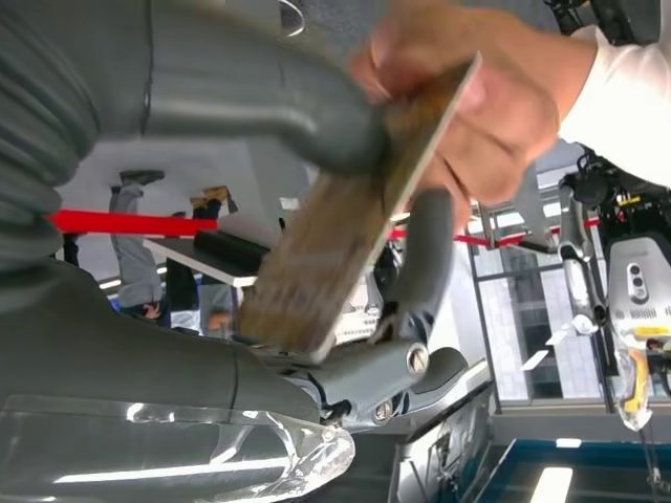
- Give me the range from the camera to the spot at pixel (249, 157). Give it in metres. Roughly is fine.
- 1.1 m, roughly.
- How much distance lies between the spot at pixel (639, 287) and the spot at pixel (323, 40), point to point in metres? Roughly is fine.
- The distance is about 1.6 m.
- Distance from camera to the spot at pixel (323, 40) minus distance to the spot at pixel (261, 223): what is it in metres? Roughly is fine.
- Around 1.0 m deeper.
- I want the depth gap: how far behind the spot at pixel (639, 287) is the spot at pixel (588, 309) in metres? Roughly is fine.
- About 0.3 m further away.
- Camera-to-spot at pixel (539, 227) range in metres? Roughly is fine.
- Roughly 3.5 m.
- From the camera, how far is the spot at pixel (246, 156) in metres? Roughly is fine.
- Roughly 1.1 m from the viewpoint.
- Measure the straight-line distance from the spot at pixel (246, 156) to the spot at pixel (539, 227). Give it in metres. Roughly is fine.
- Somewhere around 3.0 m.
